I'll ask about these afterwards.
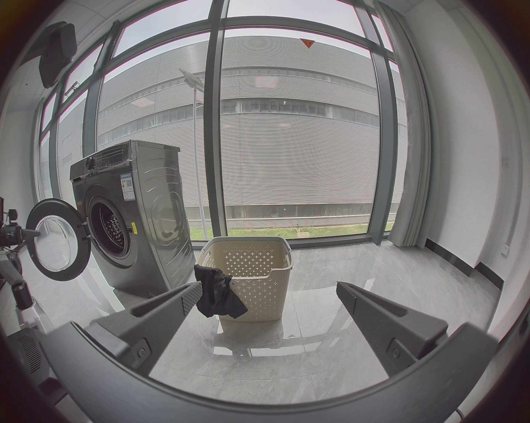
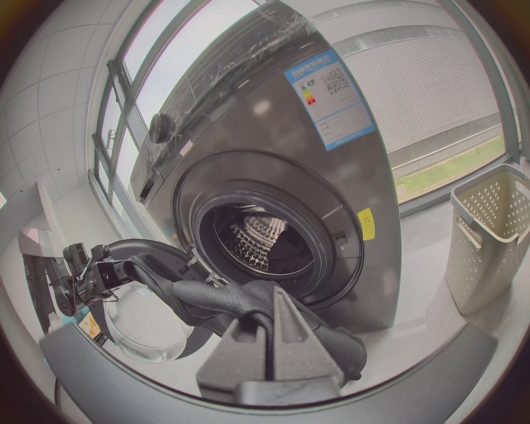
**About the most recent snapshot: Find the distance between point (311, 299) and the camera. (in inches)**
12.7 inches

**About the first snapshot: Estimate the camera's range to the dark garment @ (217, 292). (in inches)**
16.8 inches

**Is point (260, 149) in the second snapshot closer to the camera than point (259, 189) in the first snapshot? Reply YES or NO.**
YES

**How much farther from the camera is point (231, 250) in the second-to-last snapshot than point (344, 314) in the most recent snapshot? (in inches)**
16.5 inches

